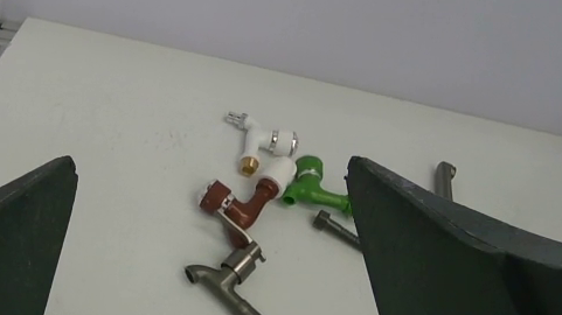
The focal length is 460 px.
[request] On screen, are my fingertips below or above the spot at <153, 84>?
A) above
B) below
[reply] B
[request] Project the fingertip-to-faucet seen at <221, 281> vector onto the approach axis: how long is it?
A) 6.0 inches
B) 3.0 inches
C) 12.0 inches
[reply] B
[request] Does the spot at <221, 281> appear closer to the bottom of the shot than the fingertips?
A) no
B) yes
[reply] B
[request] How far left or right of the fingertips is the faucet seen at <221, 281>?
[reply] 0.3 inches right
